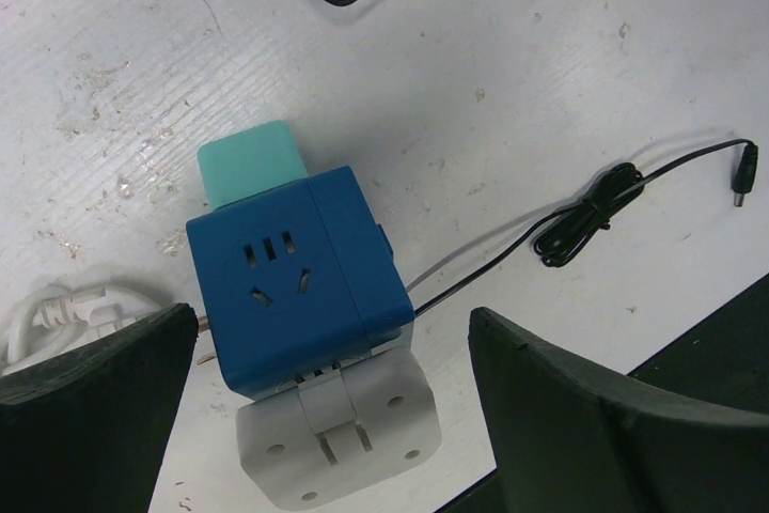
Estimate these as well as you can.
Could you check if the white adapter is to the left or right of the thin black lead in this image?
=> left
For the thin black lead, the stationary target, which direction must the mint-green plug be moved horizontally in the image?
=> right
To head to the white adapter, should the mint-green plug move down or up in the image?
=> down
Up or down: where is the white adapter in the image relative to the thin black lead?
=> down
Starting from the white adapter, which way in the image do you go to reach the blue cube socket: up or down?
=> up
